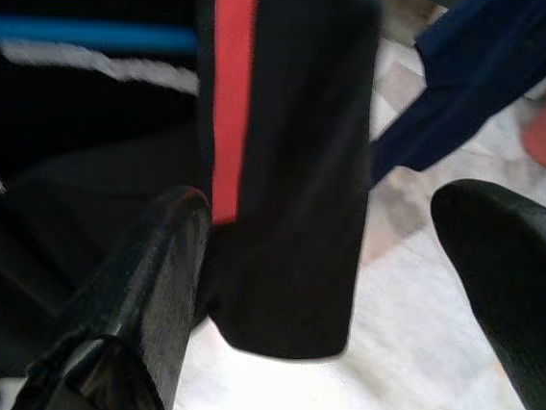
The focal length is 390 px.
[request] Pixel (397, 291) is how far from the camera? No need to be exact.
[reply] 917 mm or so.
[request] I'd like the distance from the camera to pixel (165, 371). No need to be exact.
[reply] 67 mm, roughly.
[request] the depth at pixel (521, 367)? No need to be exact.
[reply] The camera is 71 mm from pixel (521, 367).
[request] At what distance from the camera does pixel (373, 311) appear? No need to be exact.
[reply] 878 mm, roughly.
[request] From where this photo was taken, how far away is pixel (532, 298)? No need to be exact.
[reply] 67 mm, roughly.
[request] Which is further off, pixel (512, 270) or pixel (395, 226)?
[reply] Pixel (395, 226), I'd say.
